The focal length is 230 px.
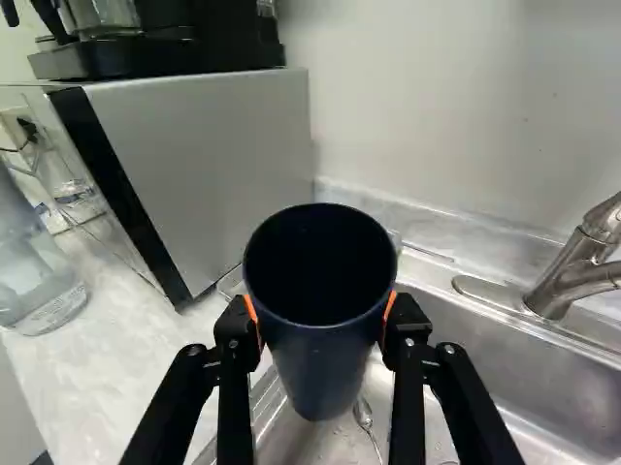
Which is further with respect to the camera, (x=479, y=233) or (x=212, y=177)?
(x=479, y=233)

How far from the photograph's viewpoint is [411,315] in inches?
4.93

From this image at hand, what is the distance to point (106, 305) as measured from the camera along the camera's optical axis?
15.97 inches

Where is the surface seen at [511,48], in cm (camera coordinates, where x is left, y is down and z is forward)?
(-27.2, -27.3, 31.6)

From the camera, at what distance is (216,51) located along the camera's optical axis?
30.4cm

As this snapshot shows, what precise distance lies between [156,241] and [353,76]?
1.462ft

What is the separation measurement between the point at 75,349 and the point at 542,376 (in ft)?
2.442

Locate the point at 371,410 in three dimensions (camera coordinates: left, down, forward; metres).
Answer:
(-0.101, 0.329, 0.448)

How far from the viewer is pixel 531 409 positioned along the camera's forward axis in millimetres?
398

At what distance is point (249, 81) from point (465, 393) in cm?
41.0

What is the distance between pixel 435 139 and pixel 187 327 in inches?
21.32

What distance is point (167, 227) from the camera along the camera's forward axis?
0.300 m

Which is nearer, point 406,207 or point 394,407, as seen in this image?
point 394,407

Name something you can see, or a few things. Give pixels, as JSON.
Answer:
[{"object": "dark cup", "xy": [326, 354]}]

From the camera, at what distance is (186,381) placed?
104 mm

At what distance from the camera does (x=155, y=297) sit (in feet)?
1.376

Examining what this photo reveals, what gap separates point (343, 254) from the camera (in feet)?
0.552

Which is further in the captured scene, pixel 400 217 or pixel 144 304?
pixel 400 217
